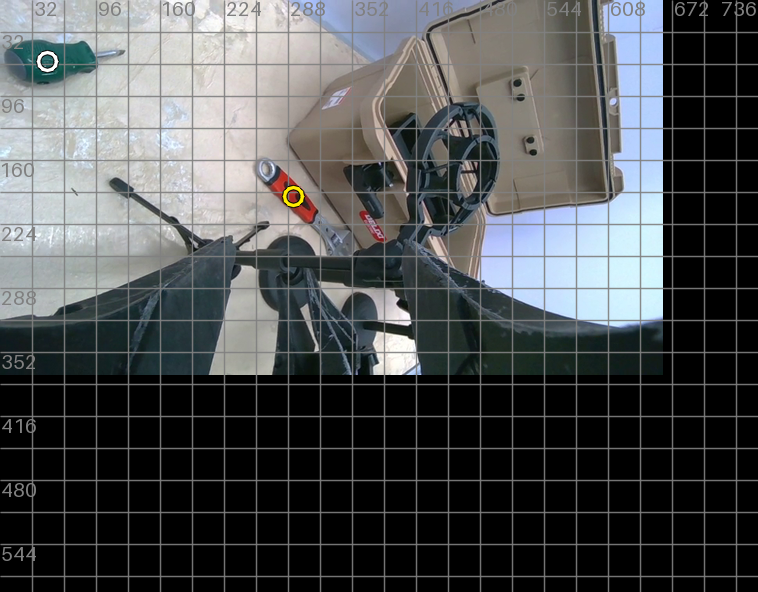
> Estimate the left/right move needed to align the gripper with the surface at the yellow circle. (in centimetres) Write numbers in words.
Left by six centimetres.
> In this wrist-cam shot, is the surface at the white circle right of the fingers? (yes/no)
No.
